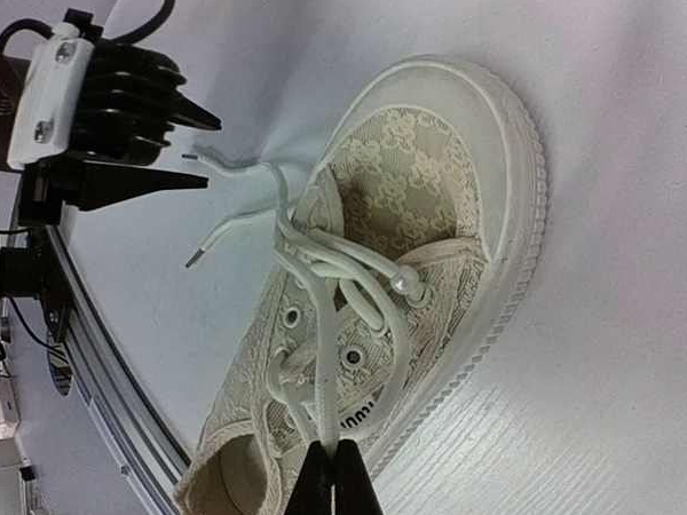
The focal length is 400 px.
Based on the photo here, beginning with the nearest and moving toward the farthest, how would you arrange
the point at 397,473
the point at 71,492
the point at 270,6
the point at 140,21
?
the point at 397,473
the point at 270,6
the point at 140,21
the point at 71,492

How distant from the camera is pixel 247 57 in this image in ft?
0.821

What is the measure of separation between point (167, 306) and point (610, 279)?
286 millimetres

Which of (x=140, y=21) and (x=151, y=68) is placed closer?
(x=151, y=68)

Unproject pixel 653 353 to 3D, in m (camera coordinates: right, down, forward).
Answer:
(0.129, 0.040, 0.126)

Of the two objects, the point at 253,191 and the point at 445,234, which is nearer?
the point at 445,234

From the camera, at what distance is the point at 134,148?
9.6 centimetres

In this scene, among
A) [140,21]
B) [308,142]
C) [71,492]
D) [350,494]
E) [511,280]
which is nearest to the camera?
[350,494]

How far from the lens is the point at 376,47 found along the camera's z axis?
0.199 meters

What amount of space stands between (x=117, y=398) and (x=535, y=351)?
33.8cm

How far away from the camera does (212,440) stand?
15.1 centimetres

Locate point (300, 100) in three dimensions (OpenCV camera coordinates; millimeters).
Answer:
(-26, -94, 223)

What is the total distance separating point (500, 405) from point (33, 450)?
77.1 centimetres

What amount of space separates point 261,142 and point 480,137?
15.5cm

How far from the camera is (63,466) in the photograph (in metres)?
0.411

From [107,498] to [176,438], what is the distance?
0.198 metres

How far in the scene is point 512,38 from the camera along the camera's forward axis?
0.161 metres

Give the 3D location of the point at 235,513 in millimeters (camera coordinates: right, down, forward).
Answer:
(-56, 135, 172)

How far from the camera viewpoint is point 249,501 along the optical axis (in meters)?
0.177

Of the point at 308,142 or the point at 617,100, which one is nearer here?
the point at 617,100

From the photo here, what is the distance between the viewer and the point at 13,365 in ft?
1.789

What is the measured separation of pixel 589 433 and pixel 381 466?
0.100 metres

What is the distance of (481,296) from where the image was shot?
129 millimetres
